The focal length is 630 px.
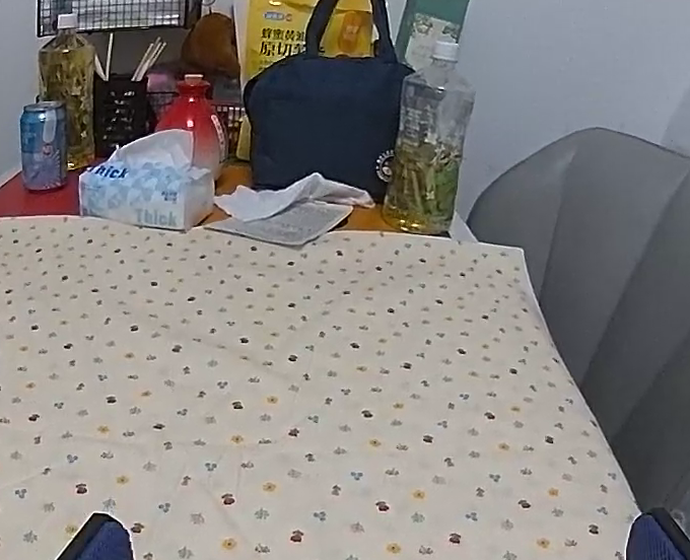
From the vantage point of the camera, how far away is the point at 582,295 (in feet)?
2.703

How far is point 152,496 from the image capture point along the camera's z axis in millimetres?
330

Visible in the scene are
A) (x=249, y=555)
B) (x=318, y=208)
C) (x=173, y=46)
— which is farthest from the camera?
(x=173, y=46)

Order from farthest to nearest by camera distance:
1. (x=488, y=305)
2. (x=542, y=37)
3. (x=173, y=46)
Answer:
(x=542, y=37) → (x=173, y=46) → (x=488, y=305)

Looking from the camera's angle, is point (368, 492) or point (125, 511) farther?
point (368, 492)

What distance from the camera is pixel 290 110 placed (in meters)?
0.772

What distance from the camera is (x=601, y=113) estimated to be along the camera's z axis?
114.1 centimetres

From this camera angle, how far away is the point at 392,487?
14.27 inches

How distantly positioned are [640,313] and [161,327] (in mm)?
592

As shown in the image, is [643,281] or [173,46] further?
[173,46]

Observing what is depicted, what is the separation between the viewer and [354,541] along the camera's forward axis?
32.0 centimetres

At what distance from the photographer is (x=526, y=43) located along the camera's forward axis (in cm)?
107.6

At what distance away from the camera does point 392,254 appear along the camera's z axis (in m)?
0.670

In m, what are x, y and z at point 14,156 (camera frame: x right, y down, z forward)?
(-0.638, -0.251, 1.076)

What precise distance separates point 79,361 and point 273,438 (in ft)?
0.548

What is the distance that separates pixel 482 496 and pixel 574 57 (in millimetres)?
987

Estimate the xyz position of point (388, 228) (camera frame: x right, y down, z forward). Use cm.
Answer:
(5.2, -6.3, 76.5)

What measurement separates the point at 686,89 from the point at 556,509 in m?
1.104

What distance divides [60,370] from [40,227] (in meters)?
0.290

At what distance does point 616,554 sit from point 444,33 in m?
0.890

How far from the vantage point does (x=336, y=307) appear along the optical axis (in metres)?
0.555

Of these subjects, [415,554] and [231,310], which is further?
[231,310]

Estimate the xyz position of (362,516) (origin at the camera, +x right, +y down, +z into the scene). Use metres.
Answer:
(0.009, 0.134, 0.338)
